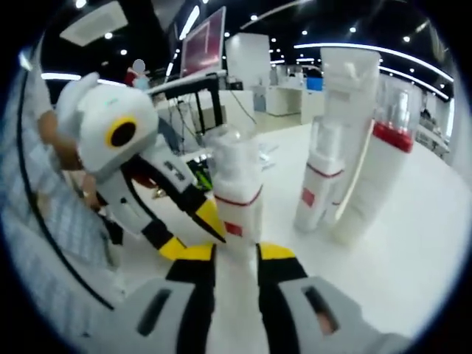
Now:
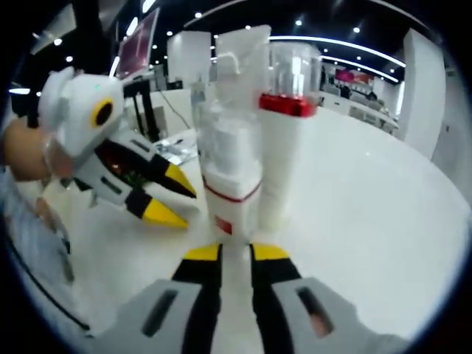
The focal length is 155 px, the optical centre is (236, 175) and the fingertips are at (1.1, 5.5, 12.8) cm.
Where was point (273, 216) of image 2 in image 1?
[353, 234]
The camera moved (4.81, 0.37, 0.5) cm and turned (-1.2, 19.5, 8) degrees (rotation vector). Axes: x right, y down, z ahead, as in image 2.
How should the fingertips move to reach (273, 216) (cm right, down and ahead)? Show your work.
In image 1: (353, 234)
Lens distortion: too large to triangulate
Estimated depth ≈ 14.0 cm
Right of the camera ≈ 3.5 cm
Down from the camera ≈ 3.9 cm
From the fingertips = (right, down, depth) - fingertips = (3.5, 3.9, 14.0) - (1.1, 5.5, 12.8) = (2.4, -1.6, 1.2) cm
Is that point where the fingertips would close? maybe
